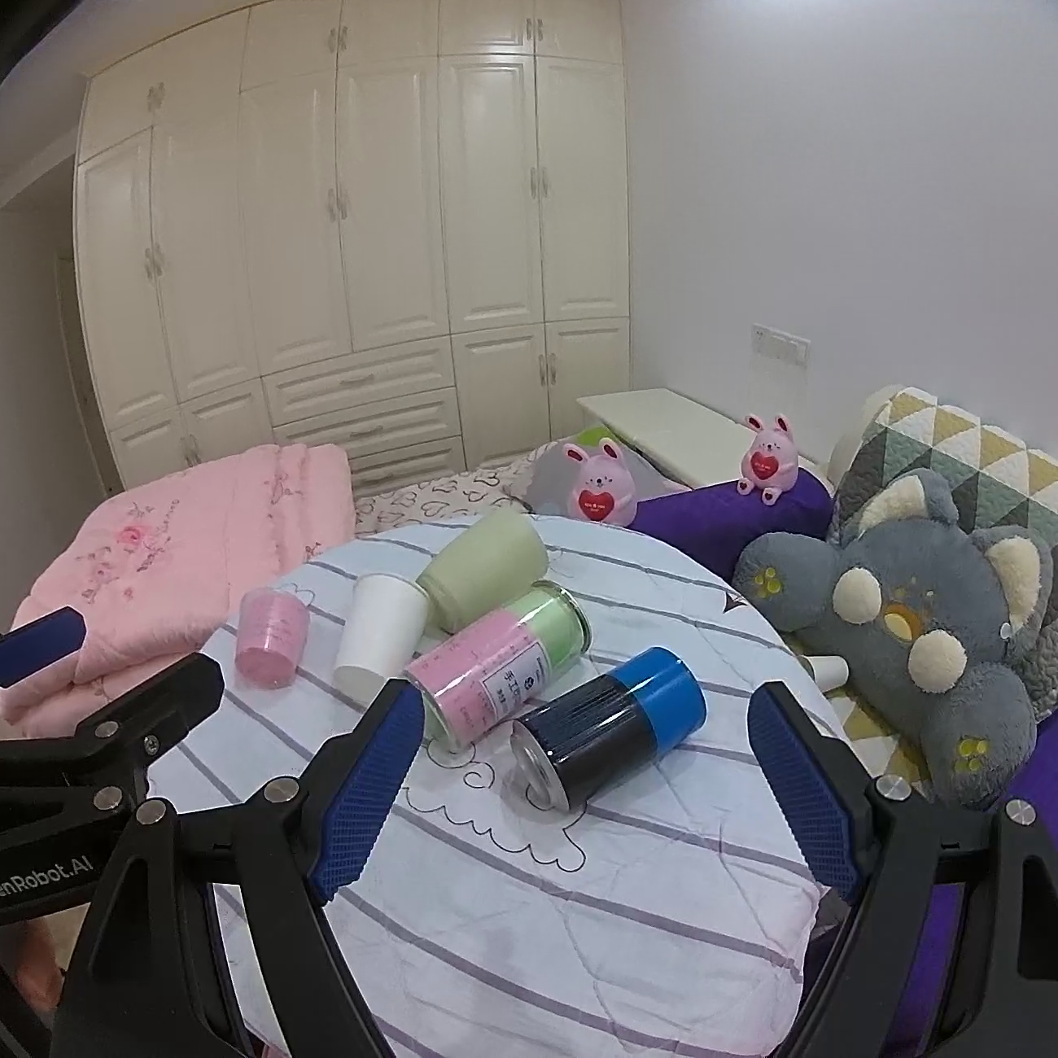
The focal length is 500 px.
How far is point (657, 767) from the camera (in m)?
0.310
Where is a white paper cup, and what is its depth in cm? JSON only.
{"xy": [391, 608], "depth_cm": 37.1}
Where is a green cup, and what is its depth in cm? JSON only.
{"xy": [495, 560], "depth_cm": 42.4}
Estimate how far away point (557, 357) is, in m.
2.044
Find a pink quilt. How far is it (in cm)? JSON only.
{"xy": [165, 556], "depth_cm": 83.5}
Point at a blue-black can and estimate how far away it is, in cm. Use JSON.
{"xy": [626, 718], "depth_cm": 28.1}
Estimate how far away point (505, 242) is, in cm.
170.3
